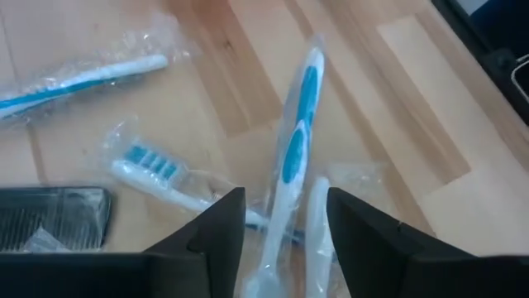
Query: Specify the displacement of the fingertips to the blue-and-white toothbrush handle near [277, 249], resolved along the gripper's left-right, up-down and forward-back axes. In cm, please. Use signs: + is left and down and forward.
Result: [0.5, 2.8, 0.2]
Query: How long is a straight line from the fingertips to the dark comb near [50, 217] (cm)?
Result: 11.6
